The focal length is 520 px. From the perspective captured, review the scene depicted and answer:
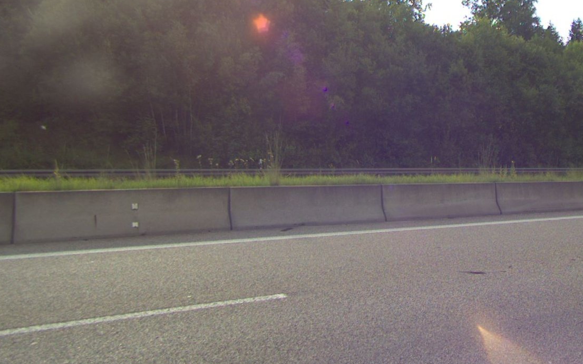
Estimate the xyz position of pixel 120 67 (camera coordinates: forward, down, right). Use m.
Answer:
(29.90, -6.08, -9.19)

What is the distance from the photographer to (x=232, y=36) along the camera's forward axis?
35143mm

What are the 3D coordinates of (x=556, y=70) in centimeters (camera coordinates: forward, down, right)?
(4390, -970, 2407)

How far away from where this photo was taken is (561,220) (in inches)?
428

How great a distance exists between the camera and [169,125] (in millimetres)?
35292

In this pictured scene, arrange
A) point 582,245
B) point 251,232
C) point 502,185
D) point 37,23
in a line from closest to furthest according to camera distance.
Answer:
point 582,245 < point 251,232 < point 502,185 < point 37,23

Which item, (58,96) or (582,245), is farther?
(58,96)

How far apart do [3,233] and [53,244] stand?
3.24ft

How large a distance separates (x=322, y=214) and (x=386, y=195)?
67.8 inches

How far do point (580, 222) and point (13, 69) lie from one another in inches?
1293

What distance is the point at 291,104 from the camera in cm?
3362

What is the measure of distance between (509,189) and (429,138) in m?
29.1

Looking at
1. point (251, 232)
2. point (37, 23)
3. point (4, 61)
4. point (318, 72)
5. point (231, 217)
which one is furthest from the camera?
point (318, 72)

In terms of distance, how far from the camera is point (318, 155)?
114 ft

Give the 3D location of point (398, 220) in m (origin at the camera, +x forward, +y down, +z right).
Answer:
(11.03, 0.80, 2.30)

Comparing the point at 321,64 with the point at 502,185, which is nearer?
the point at 502,185

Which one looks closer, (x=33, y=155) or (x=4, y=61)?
(x=33, y=155)

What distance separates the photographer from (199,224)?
33.5 feet

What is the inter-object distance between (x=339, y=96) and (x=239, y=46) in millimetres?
8451

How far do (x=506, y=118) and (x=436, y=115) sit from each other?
7009 mm

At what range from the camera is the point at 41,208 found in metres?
9.42

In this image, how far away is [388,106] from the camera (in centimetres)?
3452

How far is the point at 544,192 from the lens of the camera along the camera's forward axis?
45.2ft
